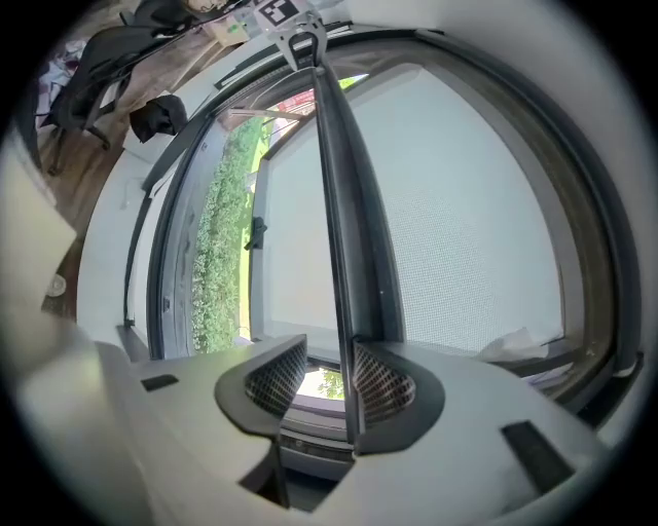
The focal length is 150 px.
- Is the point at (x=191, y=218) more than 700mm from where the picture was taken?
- no
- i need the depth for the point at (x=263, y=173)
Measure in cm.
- Somewhere near 63cm.
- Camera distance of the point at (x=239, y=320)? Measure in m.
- 3.45m or so.
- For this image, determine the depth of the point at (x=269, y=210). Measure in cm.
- The camera is 57cm from the point at (x=269, y=210).
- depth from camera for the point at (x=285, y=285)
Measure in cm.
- Approximately 45cm.
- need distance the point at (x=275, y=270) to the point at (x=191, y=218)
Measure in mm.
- That's roughly 306mm.
